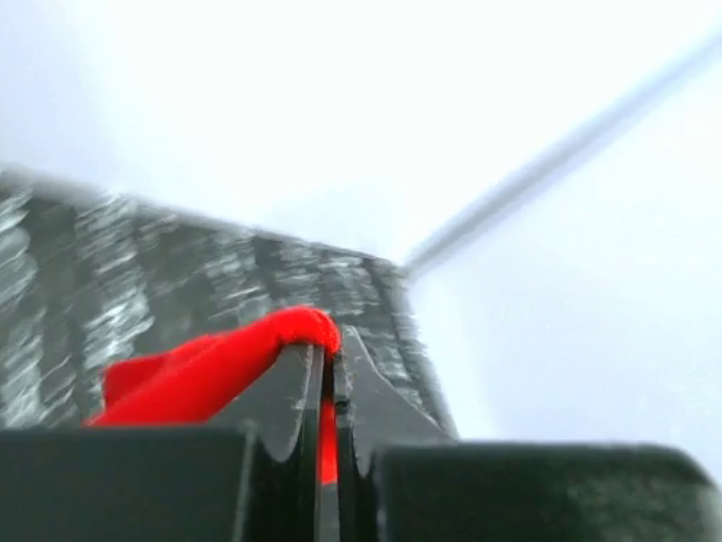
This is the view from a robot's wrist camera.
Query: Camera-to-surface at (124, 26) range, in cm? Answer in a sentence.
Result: The distance between the camera and the surface at (124, 26) comes out to 58.1 centimeters.
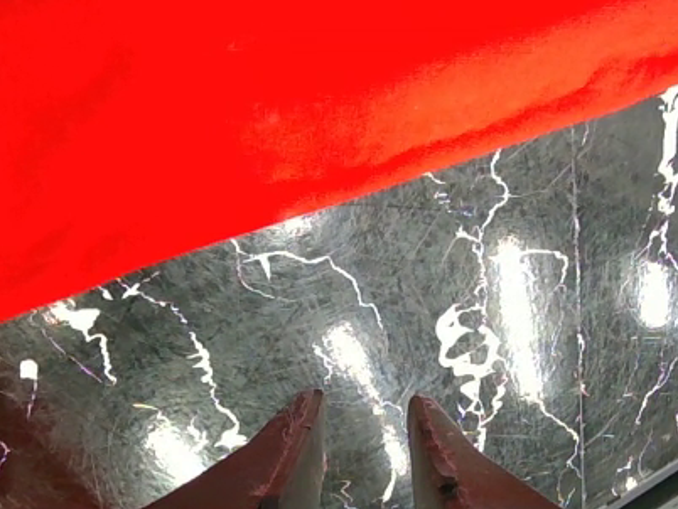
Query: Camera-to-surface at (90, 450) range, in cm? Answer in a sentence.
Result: The distance between the camera and the surface at (90, 450) comes out to 20.2 centimeters.
